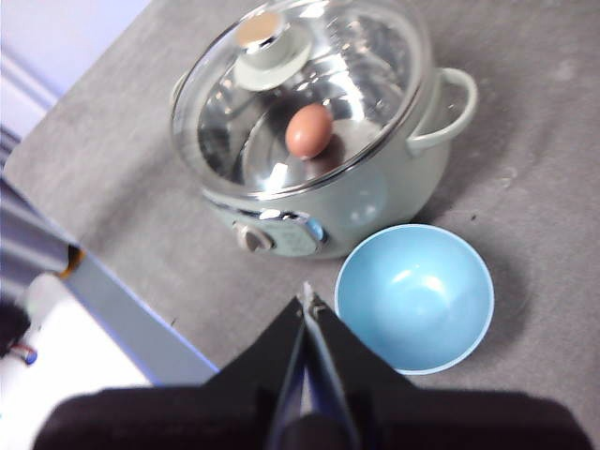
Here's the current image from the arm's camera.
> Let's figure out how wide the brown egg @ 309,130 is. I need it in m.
0.042 meters
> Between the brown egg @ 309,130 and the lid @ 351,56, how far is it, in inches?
3.2 inches
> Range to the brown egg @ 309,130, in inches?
15.8 inches
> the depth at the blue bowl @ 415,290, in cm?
37.4 centimeters
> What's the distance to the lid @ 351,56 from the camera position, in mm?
406 millimeters
